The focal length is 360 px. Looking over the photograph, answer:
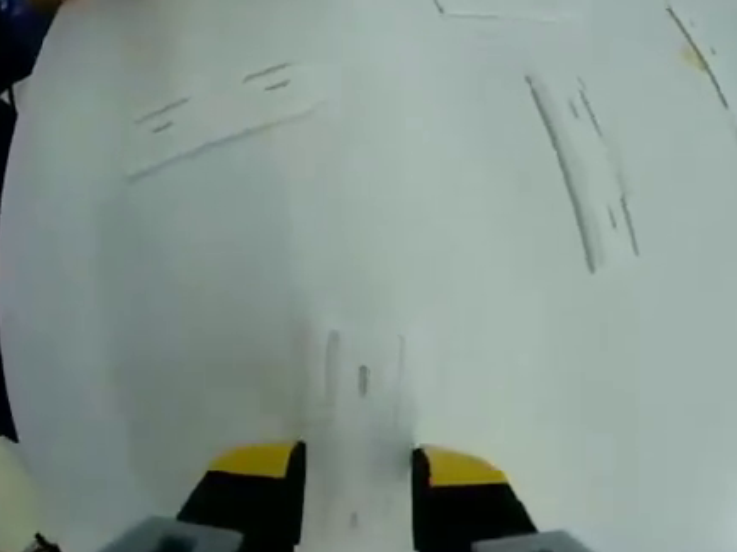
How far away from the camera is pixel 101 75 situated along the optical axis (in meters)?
0.127

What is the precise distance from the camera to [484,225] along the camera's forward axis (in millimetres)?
127

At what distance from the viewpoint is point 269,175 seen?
0.126 m

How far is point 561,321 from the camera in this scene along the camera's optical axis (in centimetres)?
12.5

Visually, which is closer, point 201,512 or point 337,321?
point 201,512

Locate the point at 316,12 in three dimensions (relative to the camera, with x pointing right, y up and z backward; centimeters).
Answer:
(-2.2, 12.1, -13.1)

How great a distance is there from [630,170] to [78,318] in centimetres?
26.1

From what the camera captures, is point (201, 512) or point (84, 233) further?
point (84, 233)

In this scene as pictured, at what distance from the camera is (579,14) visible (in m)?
0.136

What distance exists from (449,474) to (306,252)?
8.6 cm

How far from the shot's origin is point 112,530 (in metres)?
0.114

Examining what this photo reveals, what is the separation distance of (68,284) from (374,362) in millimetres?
140

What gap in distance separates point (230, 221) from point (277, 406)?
0.070m

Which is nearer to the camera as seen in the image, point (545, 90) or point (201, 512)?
point (201, 512)

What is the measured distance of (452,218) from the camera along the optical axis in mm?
127

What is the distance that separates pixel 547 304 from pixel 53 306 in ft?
0.712

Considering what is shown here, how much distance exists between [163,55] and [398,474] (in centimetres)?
21.3

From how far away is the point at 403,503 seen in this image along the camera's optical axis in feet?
0.392

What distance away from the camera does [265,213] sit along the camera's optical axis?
0.125 m

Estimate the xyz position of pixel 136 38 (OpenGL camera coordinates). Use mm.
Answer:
(-122, 127, -129)

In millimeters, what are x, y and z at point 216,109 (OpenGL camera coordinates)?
(-62, 69, -127)
